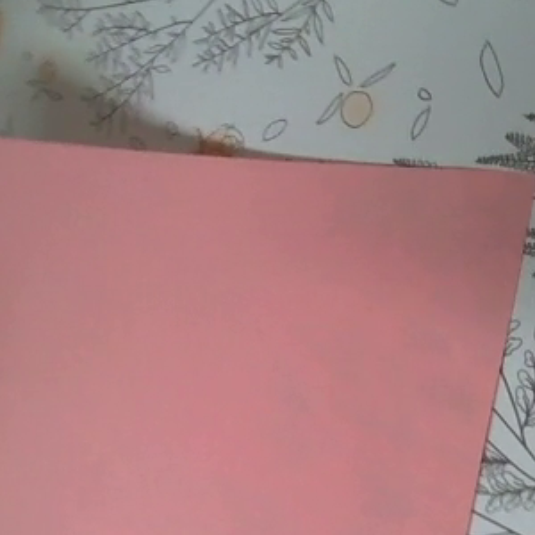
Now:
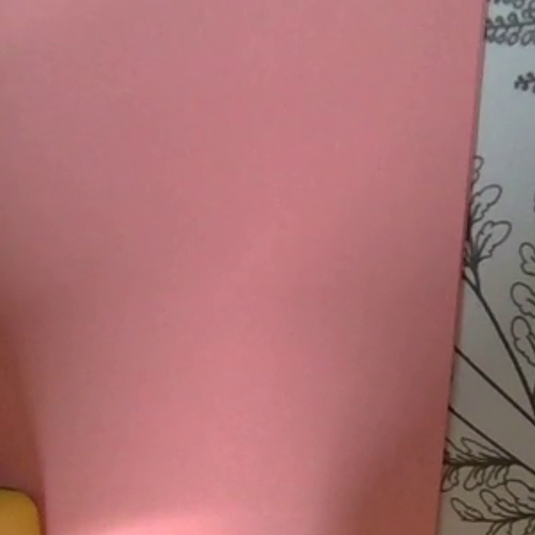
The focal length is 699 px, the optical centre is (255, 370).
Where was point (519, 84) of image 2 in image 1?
[534, 276]
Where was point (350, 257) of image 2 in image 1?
[436, 344]
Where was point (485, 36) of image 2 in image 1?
[521, 250]
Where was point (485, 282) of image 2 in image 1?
[505, 367]
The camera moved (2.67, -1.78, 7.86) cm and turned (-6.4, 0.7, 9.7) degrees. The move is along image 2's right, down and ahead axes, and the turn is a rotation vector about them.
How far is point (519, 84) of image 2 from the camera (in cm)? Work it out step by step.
Match in image 1: (534, 276)
Lens distortion: small
With the camera's turn undone = (534, 276) rotated by (6.4, -0.7, -9.7) degrees = (504, 150)
Shift in y = 150 − 84 = 66 px
Pixels from centre = 150 − 370 = -220 px
Depth = (focal length × move down − pixels from centre × move ahead) ÷ shift = (699 × (-1.78) − (-220) × 7.86) ÷ 66 = (-1244.22 − (-1729.2)) ÷ 66 = 484.98 ÷ 66 = 7.3 cm
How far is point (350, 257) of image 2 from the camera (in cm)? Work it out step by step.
Match in image 1: (436, 344)
Lens distortion: small
With the camera's turn undone = (436, 344) rotated by (6.4, -0.7, -9.7) degrees = (416, 236)
Shift in x = 416 − 350 = 66 px
Pixels from centre = 416 − 255 = 161 px
Depth = (focal length × move right − pixels from centre × move ahead) ÷ shift = (699 × 2.67 − 161 × 7.86) ÷ 66 = (1866.33 − 1265.46) ÷ 66 = 600.87 ÷ 66 = 9.1 cm
